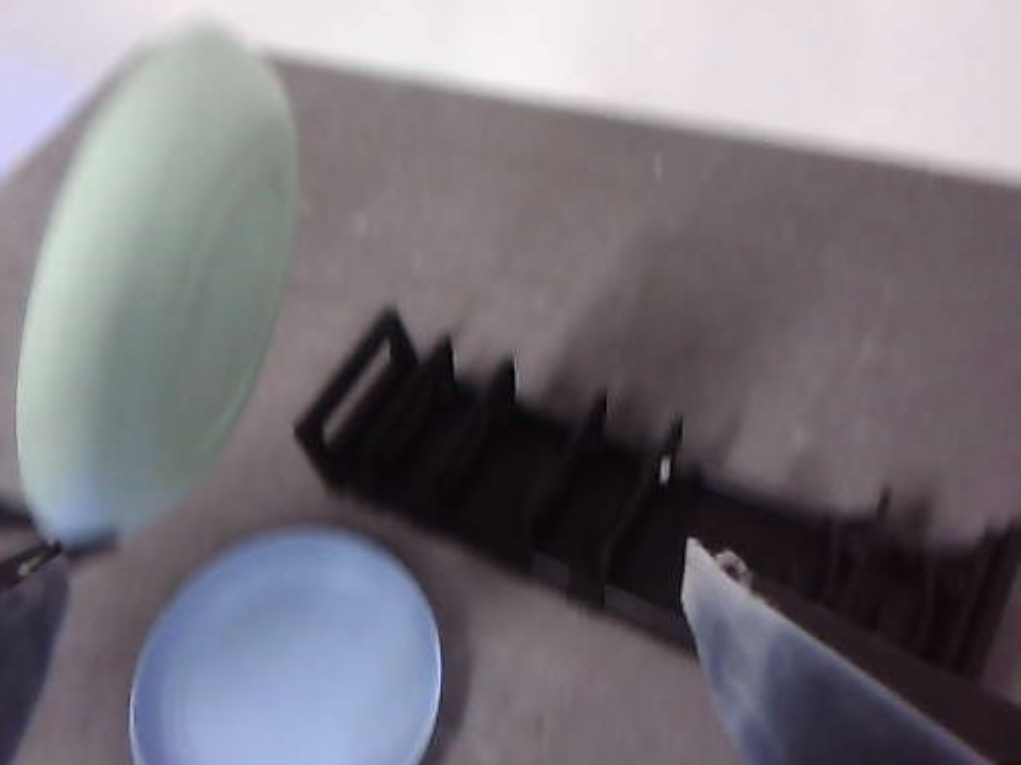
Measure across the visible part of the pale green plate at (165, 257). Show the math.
Actual span ≈ 20.7 cm
Edges: (80, 543), (231, 39)
Span in pixels = sqrt((231 - 80)^2 + (543 - 39)^2) = 526 px
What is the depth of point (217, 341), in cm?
38.2
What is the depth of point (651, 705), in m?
0.52
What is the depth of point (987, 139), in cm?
65.9
